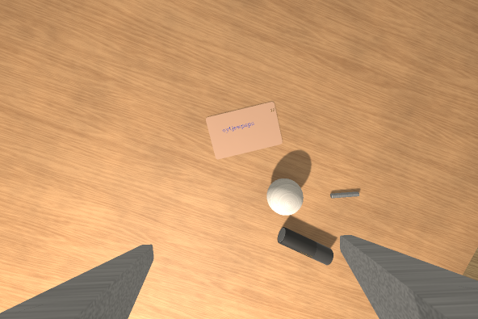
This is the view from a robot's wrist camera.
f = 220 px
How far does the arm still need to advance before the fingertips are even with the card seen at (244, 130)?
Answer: 16.1cm or so.
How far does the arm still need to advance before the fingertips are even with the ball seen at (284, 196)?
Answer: 12.4cm or so.
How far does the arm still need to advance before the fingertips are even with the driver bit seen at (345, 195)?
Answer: 16.2cm or so.
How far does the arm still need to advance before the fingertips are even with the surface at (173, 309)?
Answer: 16.5cm or so.
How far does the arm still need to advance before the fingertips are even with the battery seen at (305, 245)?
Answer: 14.8cm or so.
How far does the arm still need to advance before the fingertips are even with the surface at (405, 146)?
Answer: 16.9cm or so.
